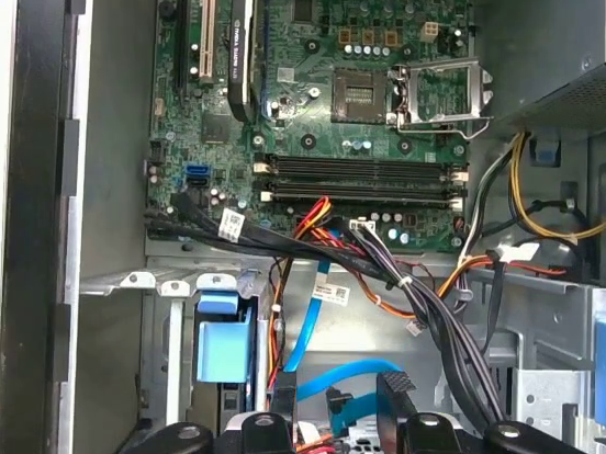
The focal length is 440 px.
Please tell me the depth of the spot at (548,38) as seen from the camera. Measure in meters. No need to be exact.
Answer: Approx. 0.25 m
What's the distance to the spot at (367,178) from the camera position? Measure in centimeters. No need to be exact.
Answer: Approx. 33 cm
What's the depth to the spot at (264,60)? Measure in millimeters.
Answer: Approx. 313 mm
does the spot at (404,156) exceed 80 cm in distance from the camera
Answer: No
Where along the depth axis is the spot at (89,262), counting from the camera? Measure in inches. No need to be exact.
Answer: Approx. 9 in
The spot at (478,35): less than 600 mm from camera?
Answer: Yes
